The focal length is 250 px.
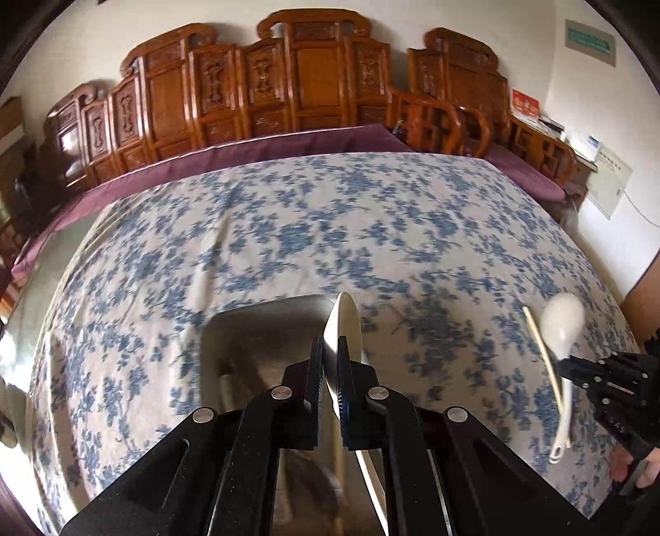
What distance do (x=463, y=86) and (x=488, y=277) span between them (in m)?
1.32

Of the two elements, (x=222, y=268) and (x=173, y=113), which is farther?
(x=173, y=113)

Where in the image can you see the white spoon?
(560,325)

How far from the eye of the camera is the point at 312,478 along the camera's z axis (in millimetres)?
155

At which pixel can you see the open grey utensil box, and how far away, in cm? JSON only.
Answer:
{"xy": [267, 307], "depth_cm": 20.5}

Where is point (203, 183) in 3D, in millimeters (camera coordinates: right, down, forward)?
(-265, -205, 458)

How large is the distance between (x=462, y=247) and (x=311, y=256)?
0.710 feet

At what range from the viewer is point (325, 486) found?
0.15 meters

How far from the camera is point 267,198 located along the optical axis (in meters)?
0.41

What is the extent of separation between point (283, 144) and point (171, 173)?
1.501 ft

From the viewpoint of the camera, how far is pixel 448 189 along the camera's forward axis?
44.2cm

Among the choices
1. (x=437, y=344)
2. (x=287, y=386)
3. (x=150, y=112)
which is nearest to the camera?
(x=287, y=386)

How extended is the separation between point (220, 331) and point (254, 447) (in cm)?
16.2

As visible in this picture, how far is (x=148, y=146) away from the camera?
86.3cm

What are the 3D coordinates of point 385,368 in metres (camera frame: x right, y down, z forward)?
(0.052, 0.081, 0.221)

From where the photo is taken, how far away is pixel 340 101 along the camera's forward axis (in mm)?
947

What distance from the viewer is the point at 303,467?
0.527ft

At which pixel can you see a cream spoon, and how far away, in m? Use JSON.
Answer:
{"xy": [345, 321], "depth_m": 0.128}

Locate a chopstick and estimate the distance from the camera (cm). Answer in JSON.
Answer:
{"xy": [543, 351], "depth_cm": 21.6}

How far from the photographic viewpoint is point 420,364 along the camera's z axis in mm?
222
